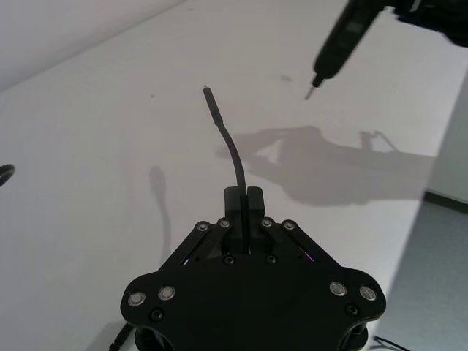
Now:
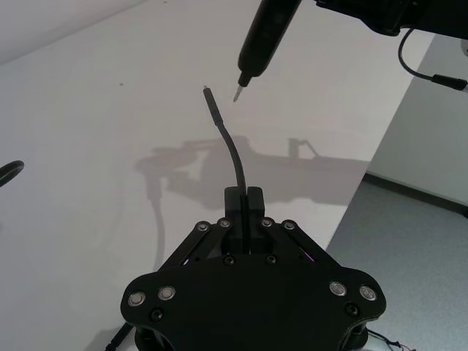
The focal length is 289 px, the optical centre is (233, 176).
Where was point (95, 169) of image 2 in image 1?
[134, 188]
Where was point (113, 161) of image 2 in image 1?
[153, 179]
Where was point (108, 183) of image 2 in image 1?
[150, 204]
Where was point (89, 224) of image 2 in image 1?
[133, 250]
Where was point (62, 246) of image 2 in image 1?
[106, 276]
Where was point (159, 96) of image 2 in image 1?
[193, 106]
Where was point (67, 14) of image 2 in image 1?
[95, 24]
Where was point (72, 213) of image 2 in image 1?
[114, 238]
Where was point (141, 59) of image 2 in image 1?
[170, 68]
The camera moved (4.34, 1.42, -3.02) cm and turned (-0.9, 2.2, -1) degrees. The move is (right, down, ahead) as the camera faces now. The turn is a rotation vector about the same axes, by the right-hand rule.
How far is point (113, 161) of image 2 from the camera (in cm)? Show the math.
In image 1: (153, 179)
Lens distortion: small
With the camera's turn undone = (153, 179) rotated by (0.9, -2.2, 1) degrees = (141, 173)
Disparity in x = 141 - 113 = 28 px
Pixels from centre = 141 - 233 = -92 px
Depth = (focal length * move right - pixels from centre * move ahead) / disparity = (289 * 4.34 - (-92) * (-3.02)) / 28 = (1254.26 - 277.84) / 28 = 976.42 / 28 = 34.9 cm
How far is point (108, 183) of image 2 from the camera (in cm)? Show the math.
In image 1: (150, 204)
Lens distortion: small
With the camera's turn undone = (150, 204) rotated by (0.9, -2.2, 1) degrees = (138, 198)
Disparity in x = 138 - 108 = 30 px
Pixels from centre = 138 - 233 = -95 px
Depth = (focal length * move right - pixels from centre * move ahead) / disparity = (289 * 4.34 - (-95) * (-3.02)) / 30 = (1254.26 - 286.9) / 30 = 967.36 / 30 = 32.2 cm
